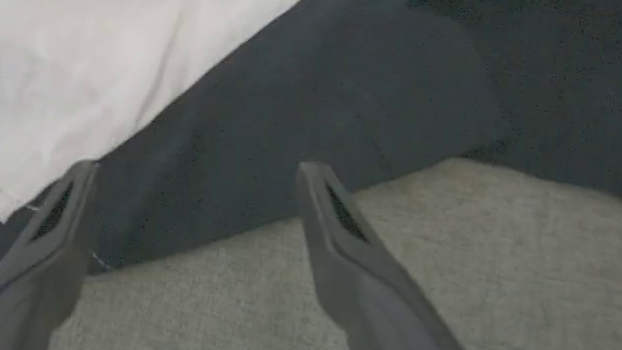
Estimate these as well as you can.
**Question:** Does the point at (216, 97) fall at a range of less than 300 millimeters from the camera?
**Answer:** Yes

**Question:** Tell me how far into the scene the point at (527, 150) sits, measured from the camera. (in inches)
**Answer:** It's roughly 6.8 inches from the lens.

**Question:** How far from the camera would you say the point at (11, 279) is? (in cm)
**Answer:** 7.0 centimeters, roughly.

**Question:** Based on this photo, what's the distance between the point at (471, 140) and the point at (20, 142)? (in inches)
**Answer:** 5.9 inches

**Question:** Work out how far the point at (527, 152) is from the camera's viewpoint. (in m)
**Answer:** 0.172 meters or so.

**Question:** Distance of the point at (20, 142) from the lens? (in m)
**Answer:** I'd say 0.155 meters.

